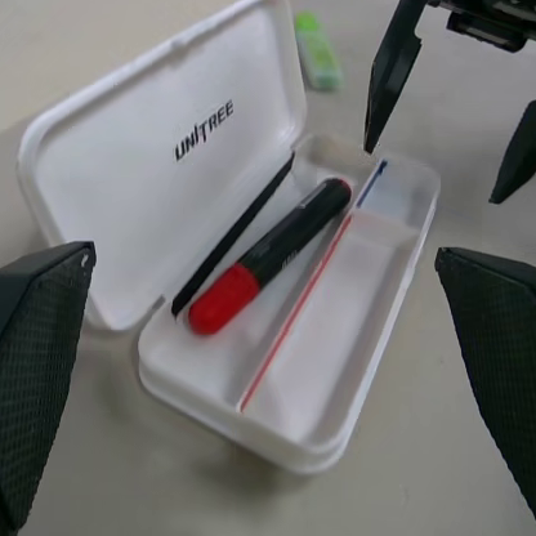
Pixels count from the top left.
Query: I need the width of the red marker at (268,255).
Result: About 0.014 m
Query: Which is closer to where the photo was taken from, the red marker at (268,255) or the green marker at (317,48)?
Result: The red marker
